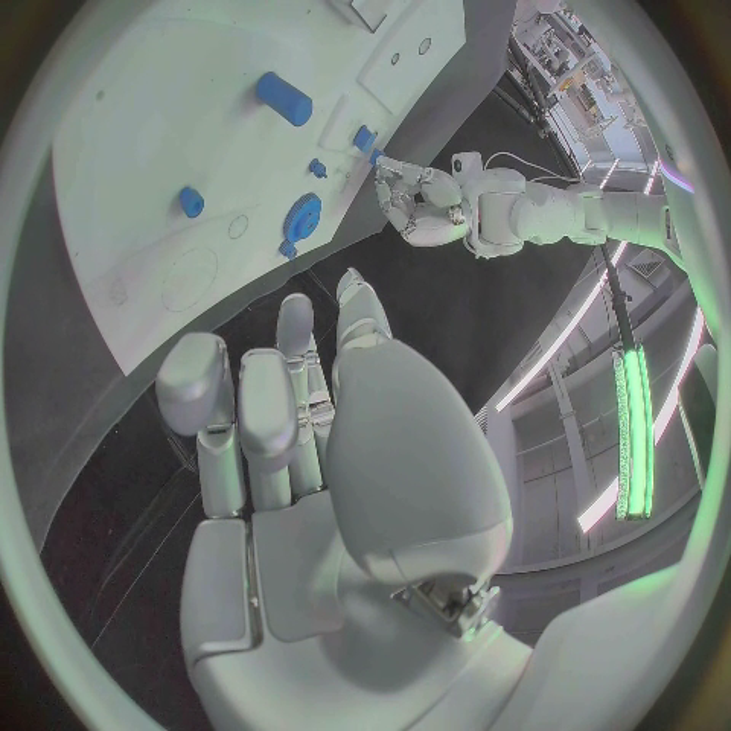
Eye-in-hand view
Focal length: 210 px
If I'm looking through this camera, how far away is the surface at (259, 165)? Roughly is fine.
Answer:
5 in.
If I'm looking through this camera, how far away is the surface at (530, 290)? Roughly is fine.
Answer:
36 in.
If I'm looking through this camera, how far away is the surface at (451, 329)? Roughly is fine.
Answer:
43 in.
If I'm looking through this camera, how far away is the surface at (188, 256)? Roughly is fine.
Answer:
5 in.
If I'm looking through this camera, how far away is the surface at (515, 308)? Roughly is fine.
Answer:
38 in.
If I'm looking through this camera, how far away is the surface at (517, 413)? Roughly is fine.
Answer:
84 in.
